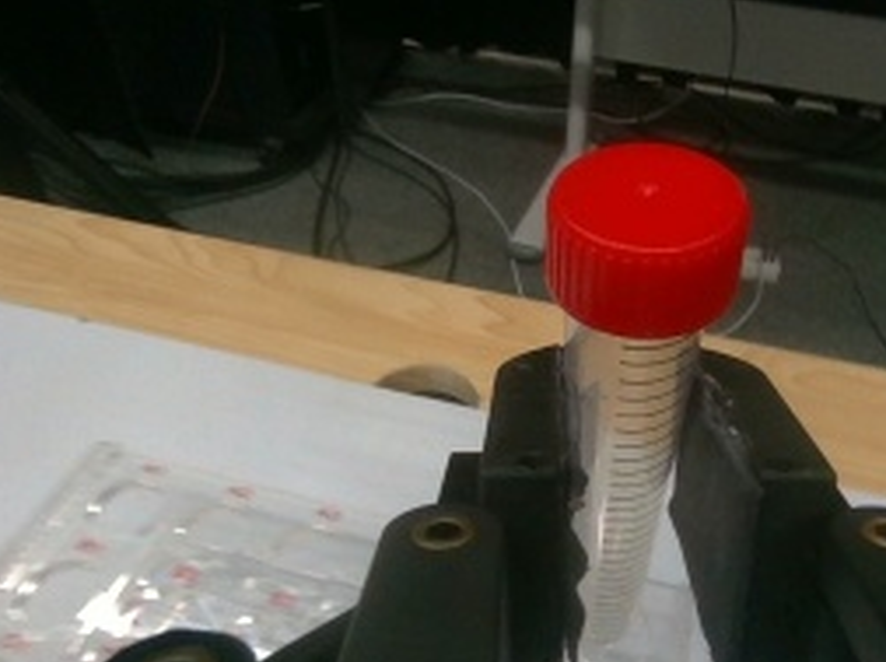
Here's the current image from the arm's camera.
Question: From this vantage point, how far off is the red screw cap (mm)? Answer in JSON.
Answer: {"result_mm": 68}

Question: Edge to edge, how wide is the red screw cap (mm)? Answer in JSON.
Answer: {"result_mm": 18}

